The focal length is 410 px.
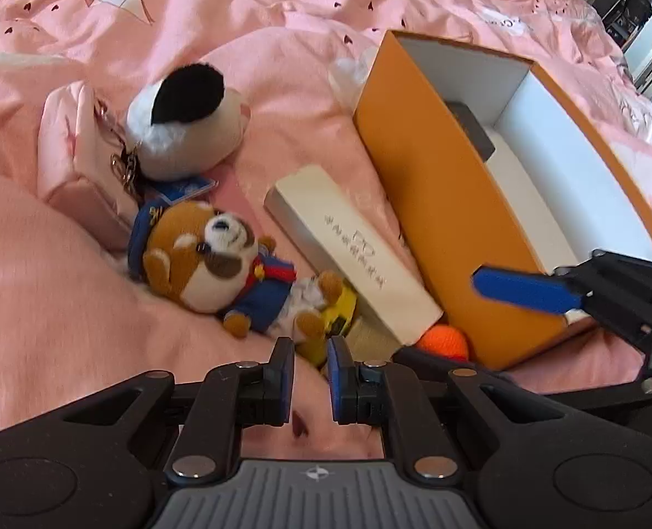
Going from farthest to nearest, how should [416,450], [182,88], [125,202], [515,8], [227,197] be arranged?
[515,8] → [227,197] → [125,202] → [182,88] → [416,450]

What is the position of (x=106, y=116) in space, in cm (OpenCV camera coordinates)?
(-15.8, -10.6, 25.2)

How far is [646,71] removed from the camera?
2.25 metres

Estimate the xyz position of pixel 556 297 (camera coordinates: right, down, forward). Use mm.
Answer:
(109, 16, 173)

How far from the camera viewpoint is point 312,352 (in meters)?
0.24

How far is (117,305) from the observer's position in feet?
0.53

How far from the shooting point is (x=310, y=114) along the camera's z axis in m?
0.37

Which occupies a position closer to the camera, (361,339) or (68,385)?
(68,385)

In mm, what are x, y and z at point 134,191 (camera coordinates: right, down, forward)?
(-133, -50, 262)

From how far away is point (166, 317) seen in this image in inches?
7.58

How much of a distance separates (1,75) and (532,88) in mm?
539

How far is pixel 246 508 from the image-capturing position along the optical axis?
52mm

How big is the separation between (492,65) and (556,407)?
0.44m

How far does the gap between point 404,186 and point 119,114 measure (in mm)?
255

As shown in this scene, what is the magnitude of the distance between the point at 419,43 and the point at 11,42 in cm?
43.1

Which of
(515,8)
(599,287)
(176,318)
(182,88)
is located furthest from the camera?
(515,8)

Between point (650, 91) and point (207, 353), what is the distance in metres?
2.43

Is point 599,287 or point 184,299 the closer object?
point 599,287

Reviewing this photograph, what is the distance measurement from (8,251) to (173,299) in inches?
3.97

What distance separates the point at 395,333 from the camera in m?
0.28

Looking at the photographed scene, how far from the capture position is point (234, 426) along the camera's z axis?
0.247 feet

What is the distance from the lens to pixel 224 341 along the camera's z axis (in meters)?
0.21

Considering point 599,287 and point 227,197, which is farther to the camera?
point 227,197
